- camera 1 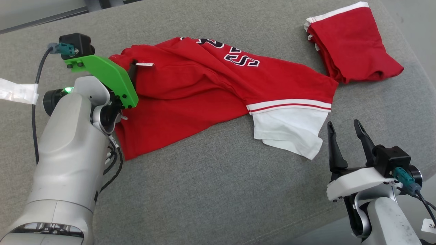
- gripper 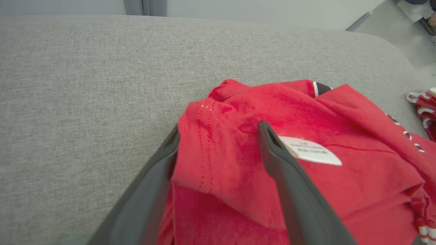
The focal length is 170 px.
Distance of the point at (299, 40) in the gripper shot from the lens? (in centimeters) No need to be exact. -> 25
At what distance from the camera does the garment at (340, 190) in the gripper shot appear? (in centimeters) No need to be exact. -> 10
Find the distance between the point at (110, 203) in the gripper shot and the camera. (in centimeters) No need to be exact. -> 10
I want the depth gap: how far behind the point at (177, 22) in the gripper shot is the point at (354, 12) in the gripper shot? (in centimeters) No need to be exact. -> 52
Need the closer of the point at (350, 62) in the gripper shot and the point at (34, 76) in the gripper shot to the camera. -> point at (34, 76) in the gripper shot
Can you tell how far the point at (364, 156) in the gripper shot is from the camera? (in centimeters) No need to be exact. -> 11
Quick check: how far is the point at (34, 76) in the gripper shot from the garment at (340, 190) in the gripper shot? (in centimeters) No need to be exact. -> 23
